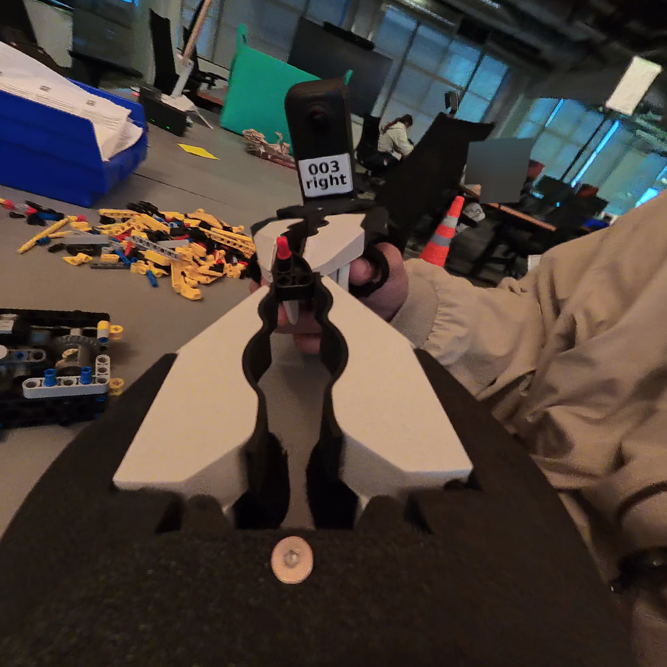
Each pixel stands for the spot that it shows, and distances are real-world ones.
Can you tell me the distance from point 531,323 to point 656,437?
0.150 metres

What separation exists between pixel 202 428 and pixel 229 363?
20 mm

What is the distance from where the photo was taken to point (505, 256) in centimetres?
392.8

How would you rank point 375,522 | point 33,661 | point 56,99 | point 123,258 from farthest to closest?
point 56,99 > point 123,258 > point 375,522 > point 33,661

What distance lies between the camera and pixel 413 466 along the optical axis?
6.9 centimetres

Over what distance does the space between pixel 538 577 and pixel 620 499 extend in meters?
0.281

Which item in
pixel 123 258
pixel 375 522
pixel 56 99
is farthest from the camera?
pixel 56 99

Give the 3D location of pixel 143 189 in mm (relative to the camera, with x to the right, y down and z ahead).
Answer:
(-291, -222, 499)

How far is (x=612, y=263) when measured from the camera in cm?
32.9

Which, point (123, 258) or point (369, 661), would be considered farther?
point (123, 258)

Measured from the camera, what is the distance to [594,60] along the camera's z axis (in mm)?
4926

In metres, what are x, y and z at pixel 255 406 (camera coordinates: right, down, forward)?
(-0.018, 0.016, 0.078)

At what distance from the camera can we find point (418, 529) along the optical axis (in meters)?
0.065

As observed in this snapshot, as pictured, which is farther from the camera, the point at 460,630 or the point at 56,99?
the point at 56,99

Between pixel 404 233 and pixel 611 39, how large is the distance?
546.8cm

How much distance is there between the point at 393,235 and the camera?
45.65 inches

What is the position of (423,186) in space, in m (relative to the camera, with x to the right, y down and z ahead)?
(0.302, -0.512, 1.223)

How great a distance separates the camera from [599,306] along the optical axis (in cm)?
32.6

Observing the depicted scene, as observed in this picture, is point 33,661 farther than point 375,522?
No

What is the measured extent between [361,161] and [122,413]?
534.6 cm

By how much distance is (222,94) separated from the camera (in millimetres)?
2532

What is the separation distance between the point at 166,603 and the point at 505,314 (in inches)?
16.10

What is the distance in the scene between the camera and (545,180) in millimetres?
4464
